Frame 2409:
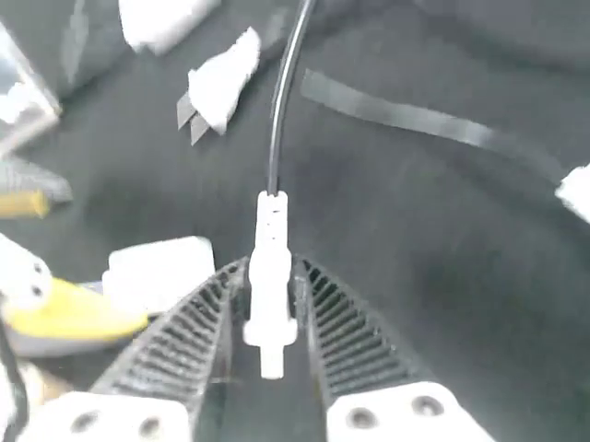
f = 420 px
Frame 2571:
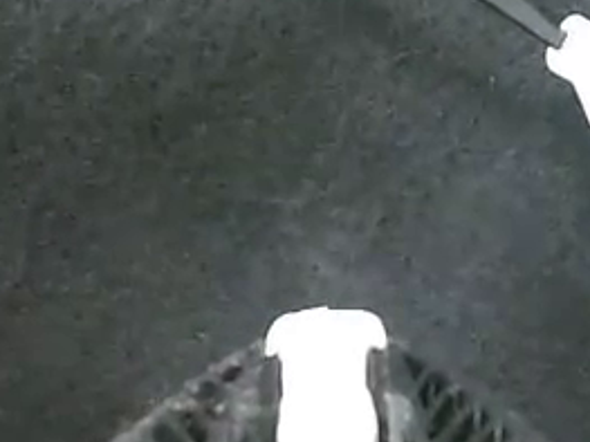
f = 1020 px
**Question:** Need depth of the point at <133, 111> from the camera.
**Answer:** around 19.1 centimetres

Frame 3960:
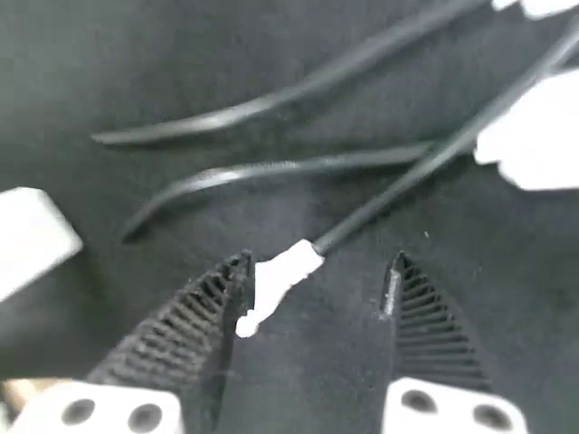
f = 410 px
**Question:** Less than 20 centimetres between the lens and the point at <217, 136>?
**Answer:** yes

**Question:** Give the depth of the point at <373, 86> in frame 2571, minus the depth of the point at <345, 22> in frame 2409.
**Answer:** -3.0 centimetres

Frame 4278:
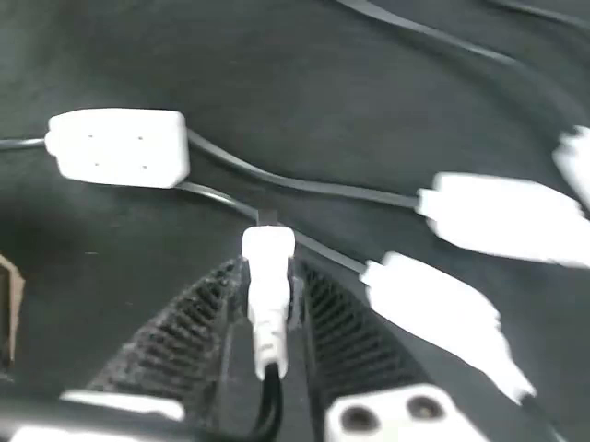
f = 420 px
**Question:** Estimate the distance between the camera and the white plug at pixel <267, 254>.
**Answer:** around 13.1 centimetres

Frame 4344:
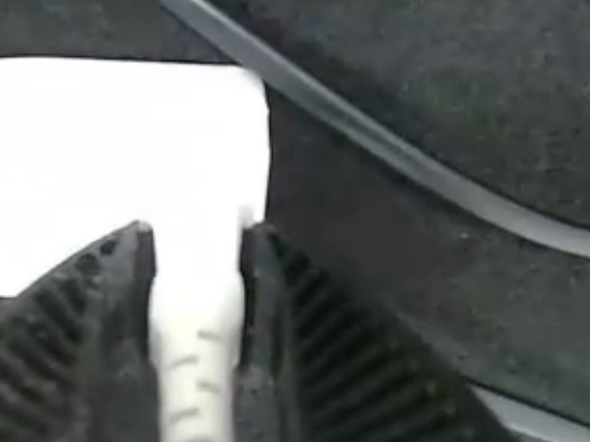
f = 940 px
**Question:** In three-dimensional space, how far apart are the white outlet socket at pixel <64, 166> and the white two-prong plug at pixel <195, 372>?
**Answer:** around 3.5 centimetres

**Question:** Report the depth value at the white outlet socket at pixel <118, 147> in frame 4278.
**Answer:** around 17.6 centimetres

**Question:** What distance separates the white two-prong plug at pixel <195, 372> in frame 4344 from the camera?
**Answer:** around 12.1 centimetres

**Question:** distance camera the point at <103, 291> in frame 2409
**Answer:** around 21.3 centimetres

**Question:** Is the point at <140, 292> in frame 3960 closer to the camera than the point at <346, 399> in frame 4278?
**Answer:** no

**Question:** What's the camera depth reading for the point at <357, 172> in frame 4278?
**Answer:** around 19.3 centimetres

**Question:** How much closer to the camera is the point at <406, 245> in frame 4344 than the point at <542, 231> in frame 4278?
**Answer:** 3.3 centimetres

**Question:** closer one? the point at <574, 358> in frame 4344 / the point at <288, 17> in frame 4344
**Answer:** the point at <288, 17> in frame 4344

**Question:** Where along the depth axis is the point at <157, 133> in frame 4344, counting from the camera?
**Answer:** around 12.8 centimetres

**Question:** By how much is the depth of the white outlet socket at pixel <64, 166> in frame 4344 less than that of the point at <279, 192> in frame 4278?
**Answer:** 6.6 centimetres

